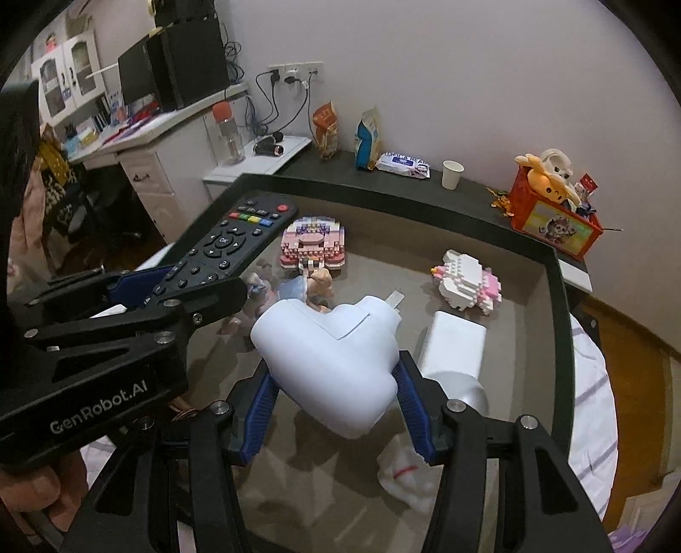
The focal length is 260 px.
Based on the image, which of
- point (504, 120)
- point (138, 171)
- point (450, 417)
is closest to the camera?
point (450, 417)

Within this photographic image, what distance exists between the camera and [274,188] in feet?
0.711

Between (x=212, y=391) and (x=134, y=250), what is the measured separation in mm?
1676

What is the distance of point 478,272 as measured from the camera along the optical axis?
17.3 cm

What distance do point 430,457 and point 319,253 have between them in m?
0.160

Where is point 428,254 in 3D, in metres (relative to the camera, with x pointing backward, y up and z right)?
(-0.205, 0.031, 0.077)

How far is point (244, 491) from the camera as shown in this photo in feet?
0.395

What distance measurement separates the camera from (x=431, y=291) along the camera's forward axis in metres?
0.198

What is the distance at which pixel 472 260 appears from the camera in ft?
0.583

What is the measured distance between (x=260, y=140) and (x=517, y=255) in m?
1.124

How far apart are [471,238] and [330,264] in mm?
113

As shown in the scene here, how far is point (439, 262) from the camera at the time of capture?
20.4cm

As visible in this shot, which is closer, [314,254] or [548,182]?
[314,254]

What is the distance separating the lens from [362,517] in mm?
111

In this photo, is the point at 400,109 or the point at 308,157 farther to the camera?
the point at 308,157

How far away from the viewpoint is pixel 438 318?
0.159 meters

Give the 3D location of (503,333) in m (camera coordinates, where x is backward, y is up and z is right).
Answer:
(-0.173, -0.033, 0.131)

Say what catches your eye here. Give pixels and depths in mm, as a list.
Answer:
- blue dress (293, 289): 167 mm
- white rectangular box (453, 346): 147 mm
